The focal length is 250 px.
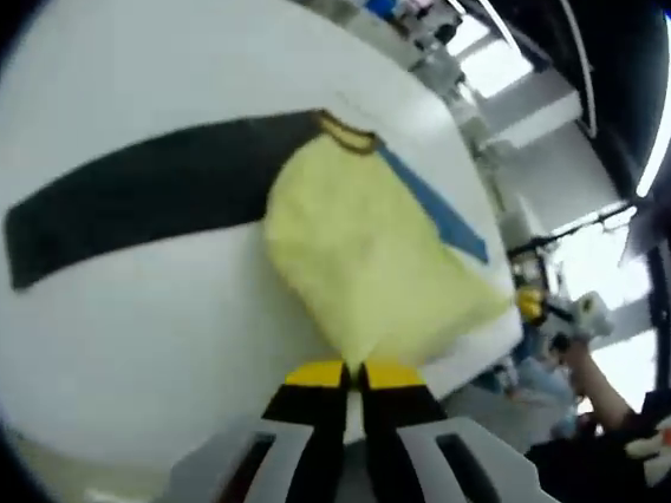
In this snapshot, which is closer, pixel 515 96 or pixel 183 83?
pixel 183 83

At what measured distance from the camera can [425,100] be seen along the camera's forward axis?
2.780ft

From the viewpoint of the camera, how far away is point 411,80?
34.12 inches

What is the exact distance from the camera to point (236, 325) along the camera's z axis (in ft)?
0.672

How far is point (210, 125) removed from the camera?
0.807ft

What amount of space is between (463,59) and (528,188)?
322.9cm

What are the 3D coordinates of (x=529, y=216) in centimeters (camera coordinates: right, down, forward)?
(199.7, -37.1, 201.7)

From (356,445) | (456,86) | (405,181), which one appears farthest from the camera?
(456,86)

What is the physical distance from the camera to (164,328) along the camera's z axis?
16.5 centimetres

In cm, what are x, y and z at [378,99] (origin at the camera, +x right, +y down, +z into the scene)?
(10.5, -38.9, 55.5)

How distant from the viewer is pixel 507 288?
2.219 ft

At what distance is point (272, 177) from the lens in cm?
27.6

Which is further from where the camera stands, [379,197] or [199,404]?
[379,197]

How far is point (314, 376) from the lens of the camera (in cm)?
10.0

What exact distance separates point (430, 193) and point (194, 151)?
0.469 metres

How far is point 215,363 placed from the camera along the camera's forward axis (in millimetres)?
181

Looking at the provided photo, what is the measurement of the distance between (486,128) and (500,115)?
83.7cm

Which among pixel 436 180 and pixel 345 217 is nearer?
pixel 345 217

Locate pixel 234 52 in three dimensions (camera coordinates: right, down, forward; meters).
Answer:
(-0.184, -0.347, 0.311)

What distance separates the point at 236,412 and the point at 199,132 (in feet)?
0.944

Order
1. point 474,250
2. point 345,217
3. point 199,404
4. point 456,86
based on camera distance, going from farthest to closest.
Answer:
point 456,86
point 474,250
point 345,217
point 199,404

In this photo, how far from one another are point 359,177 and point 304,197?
122 mm

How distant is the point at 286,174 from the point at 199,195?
0.108m
